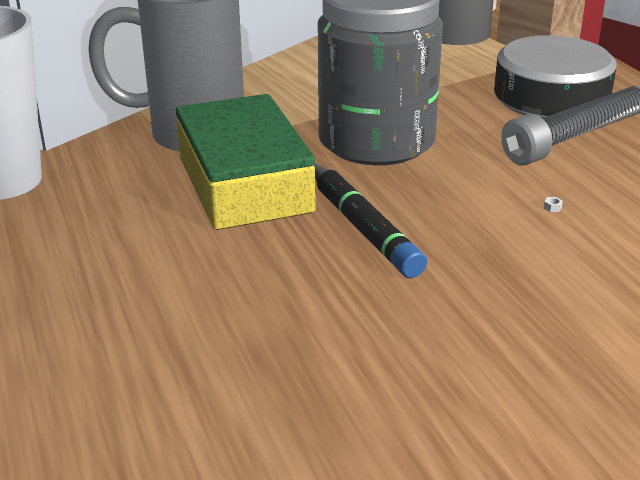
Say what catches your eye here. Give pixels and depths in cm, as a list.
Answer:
- sponge (245, 161): 55.0 cm
- bolt (556, 129): 62.4 cm

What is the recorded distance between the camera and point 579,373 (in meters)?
0.450

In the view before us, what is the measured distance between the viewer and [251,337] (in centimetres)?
47.4

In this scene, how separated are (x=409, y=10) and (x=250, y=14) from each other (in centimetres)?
21.5

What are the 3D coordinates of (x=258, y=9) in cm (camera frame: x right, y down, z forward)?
(-4.9, -18.3, 75.9)

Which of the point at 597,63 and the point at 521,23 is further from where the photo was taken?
the point at 521,23

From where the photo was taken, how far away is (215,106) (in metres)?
0.614

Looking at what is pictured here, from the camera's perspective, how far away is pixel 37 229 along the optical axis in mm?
562

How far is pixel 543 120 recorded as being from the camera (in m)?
0.614

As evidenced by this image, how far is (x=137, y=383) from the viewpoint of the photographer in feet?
1.463

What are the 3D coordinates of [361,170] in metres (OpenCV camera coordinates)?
(0.027, -0.045, 0.621)

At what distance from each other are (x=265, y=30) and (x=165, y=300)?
0.341 m

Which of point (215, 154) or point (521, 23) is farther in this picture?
point (521, 23)

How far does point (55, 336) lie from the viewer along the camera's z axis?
47.6cm

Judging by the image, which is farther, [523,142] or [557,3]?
[557,3]

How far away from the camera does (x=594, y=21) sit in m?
2.575

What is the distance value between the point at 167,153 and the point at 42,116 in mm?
85

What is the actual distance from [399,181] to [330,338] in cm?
16.6
